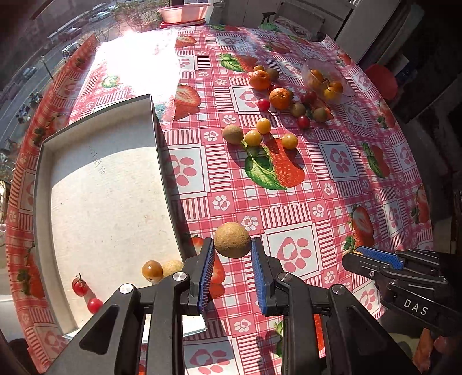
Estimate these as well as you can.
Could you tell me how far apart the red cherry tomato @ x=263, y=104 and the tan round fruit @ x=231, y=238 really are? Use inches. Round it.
9
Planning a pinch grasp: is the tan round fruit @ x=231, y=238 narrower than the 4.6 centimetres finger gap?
Yes.
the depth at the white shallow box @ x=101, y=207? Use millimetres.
176
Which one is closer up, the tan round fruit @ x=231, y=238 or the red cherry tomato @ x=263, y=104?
tan round fruit
